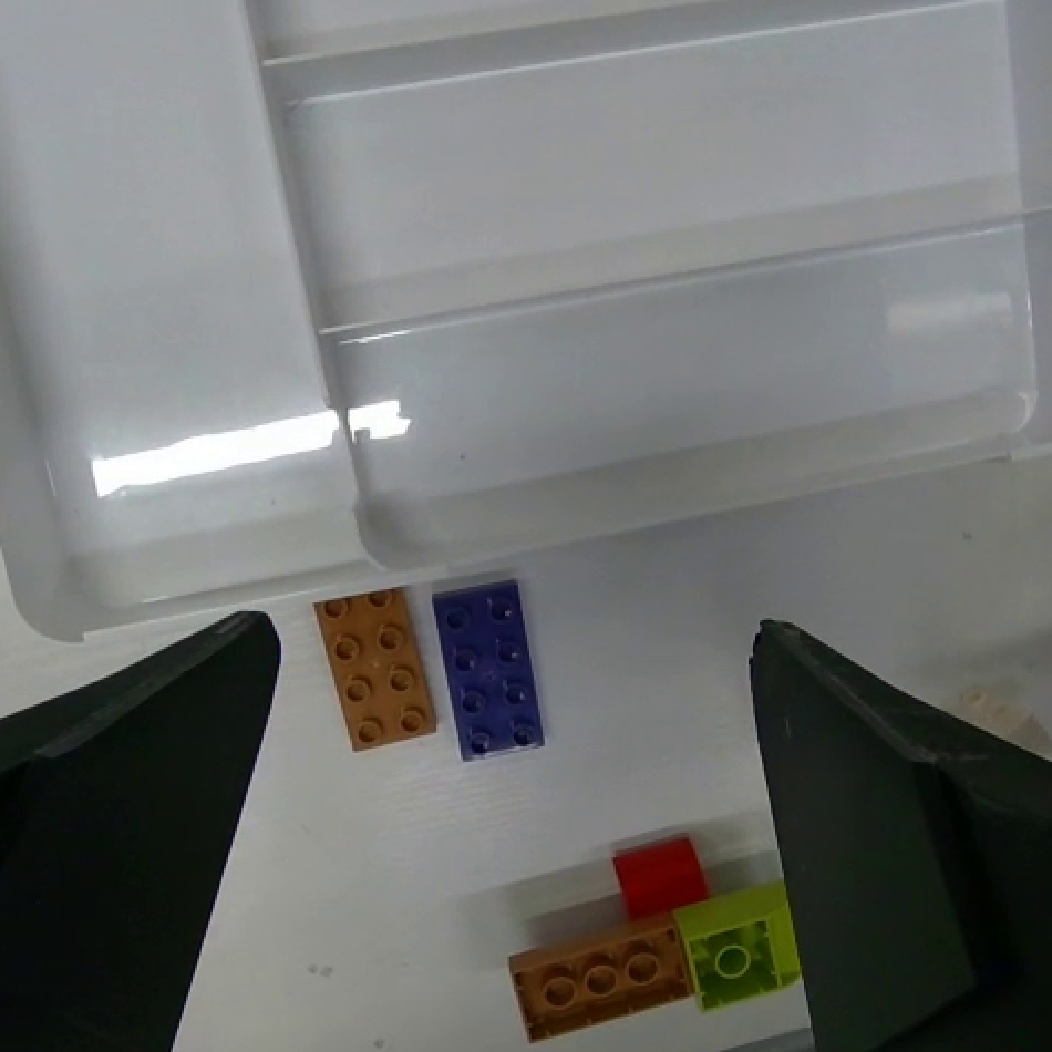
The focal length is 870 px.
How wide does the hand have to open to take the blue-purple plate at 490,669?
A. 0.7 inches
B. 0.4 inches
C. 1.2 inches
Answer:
C. 1.2 inches
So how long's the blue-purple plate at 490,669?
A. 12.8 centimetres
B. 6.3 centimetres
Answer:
B. 6.3 centimetres
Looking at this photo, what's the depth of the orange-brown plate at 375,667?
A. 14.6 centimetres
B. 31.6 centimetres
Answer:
B. 31.6 centimetres
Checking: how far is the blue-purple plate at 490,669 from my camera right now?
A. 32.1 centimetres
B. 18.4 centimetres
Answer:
A. 32.1 centimetres
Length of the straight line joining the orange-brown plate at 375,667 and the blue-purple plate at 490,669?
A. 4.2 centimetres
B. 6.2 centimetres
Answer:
A. 4.2 centimetres
